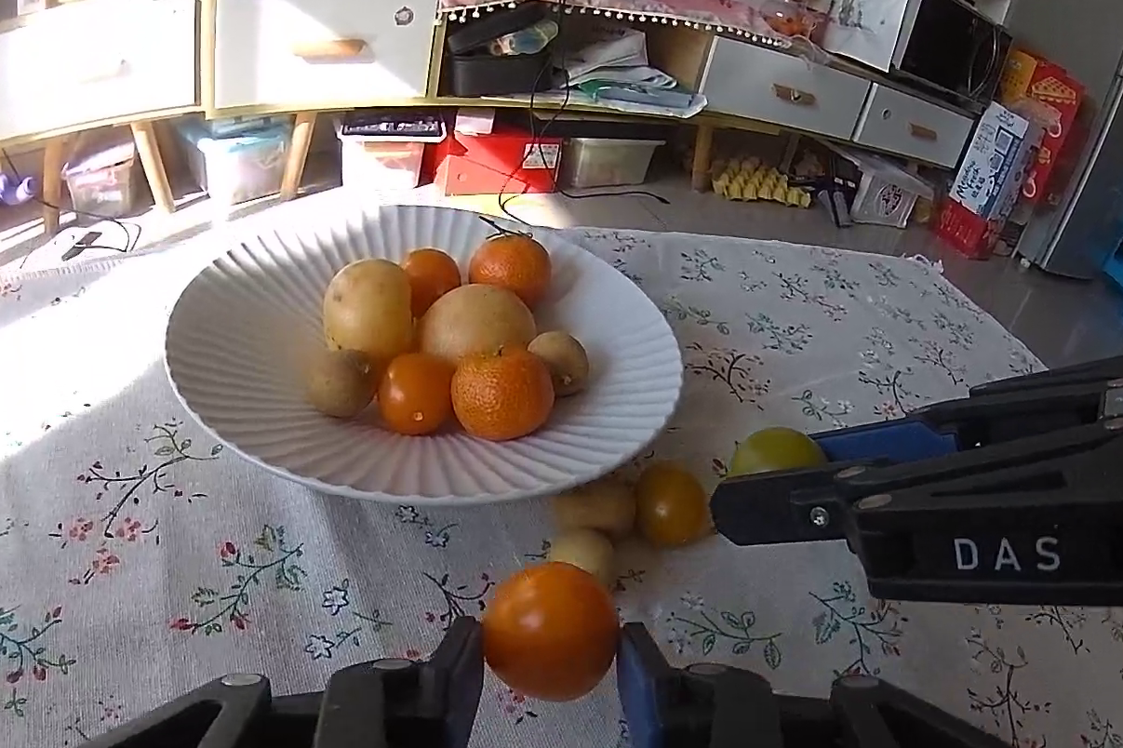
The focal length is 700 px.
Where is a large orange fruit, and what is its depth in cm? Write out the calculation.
Pixel: (504, 392)
Edge pixels: (453, 407), (551, 384)
Size in pixels = sqrt((551 - 453)^2 + (407 - 384)^2) = 101 px
Physical size ≈ 3.6 cm
Depth = focal length * physical size / size in pixels = 700 * 3.6 / 101 = 25.0 cm
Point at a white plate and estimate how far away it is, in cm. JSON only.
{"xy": [246, 325], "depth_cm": 26.1}
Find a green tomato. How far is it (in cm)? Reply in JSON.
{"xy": [768, 450], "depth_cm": 17.7}
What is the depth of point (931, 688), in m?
0.219
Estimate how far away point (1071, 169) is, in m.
1.455
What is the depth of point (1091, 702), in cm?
22.6
